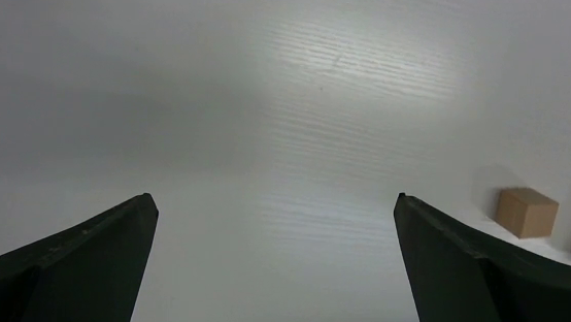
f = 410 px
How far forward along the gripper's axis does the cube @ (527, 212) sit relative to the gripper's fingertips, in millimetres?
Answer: 78 mm forward.
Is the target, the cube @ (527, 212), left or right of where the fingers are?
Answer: Right, as far as I can tell.
